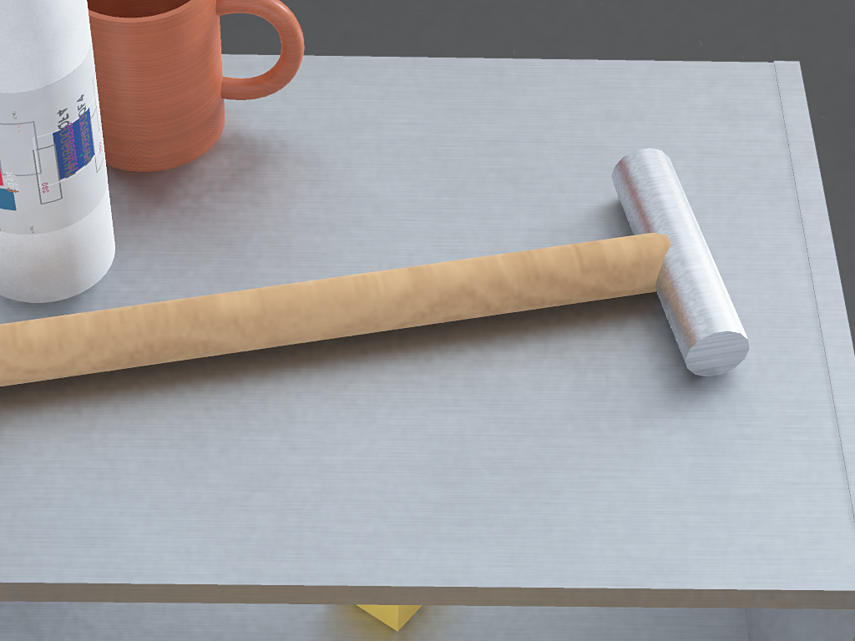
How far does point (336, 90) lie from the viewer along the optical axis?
100.2 centimetres

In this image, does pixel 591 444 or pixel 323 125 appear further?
pixel 323 125

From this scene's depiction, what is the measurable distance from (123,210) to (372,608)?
0.253 metres

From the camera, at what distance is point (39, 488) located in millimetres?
839

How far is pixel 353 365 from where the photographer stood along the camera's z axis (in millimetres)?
886

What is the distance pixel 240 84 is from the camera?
966 mm

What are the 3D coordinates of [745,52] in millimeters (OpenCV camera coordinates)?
(398, -335, 2722)

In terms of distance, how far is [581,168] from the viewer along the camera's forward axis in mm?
970

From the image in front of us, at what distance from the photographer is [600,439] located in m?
0.862

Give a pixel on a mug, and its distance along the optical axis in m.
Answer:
[174, 75], 0.927 m

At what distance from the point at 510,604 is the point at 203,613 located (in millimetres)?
296

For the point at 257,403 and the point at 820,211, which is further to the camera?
the point at 820,211

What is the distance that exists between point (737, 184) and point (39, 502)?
1.118 ft

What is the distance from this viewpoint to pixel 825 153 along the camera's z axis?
8.521 ft

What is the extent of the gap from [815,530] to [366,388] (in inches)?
7.35

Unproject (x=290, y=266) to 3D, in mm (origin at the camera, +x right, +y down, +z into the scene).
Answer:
(-58, -23, 924)

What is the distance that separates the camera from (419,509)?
0.836 meters
